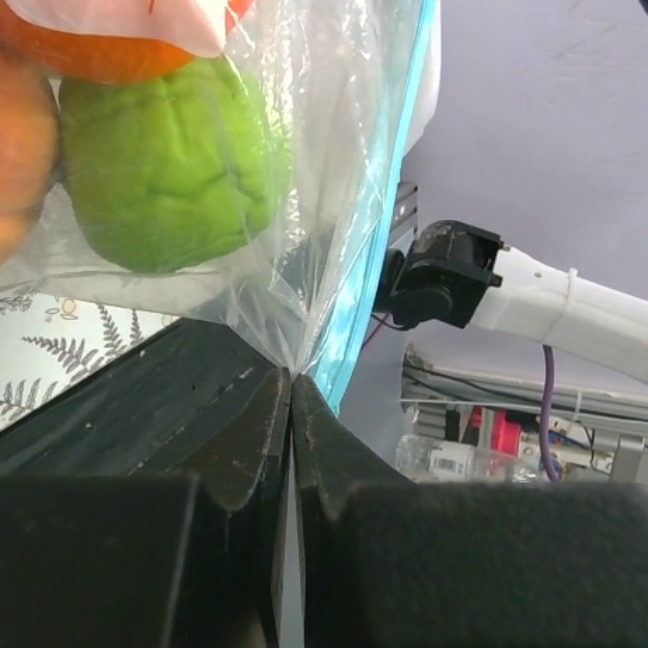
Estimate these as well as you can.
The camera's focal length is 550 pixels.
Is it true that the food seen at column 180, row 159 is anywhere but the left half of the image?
no

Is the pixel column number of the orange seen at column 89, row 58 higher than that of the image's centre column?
no

